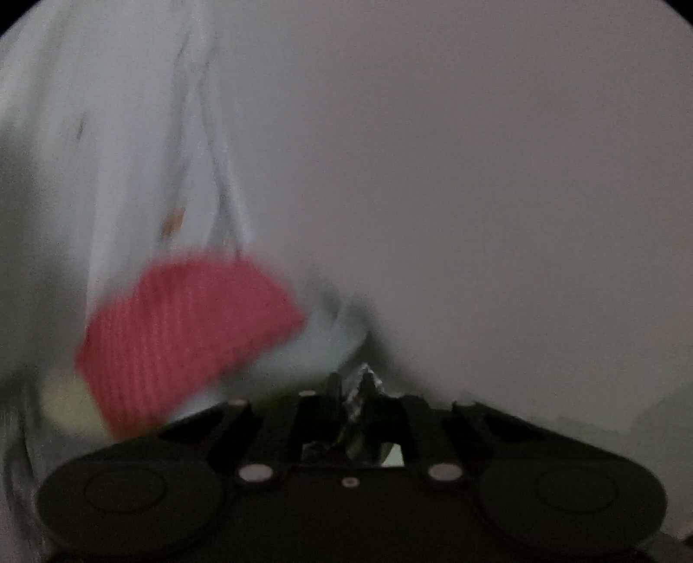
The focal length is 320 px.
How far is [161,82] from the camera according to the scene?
35.3 centimetres

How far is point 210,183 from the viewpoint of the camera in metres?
0.500

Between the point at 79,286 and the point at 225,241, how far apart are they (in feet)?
0.919

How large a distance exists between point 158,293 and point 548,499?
384 millimetres

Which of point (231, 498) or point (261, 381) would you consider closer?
point (231, 498)

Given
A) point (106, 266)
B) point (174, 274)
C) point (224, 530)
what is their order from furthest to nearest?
point (106, 266) > point (174, 274) > point (224, 530)

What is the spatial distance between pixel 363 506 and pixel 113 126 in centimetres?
55.0

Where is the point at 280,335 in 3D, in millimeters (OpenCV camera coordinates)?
(-68, 31, 289)

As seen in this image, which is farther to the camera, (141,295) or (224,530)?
(141,295)

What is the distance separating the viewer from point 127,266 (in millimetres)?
441

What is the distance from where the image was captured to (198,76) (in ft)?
1.274

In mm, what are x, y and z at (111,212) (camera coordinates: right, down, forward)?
(-382, -140, 388)

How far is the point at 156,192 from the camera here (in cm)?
43.4

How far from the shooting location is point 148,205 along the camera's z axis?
0.433 meters

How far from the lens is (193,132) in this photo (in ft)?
1.408

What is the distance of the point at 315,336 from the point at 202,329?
11.3 centimetres

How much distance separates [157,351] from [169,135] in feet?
1.144

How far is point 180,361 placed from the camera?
0.903ft

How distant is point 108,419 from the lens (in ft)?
0.831

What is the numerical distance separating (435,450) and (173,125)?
21.72 inches

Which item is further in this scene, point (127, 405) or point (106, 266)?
point (106, 266)

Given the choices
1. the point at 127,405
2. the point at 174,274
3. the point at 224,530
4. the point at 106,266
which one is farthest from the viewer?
the point at 106,266

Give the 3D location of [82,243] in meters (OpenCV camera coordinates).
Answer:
(-0.428, -0.093, 0.370)
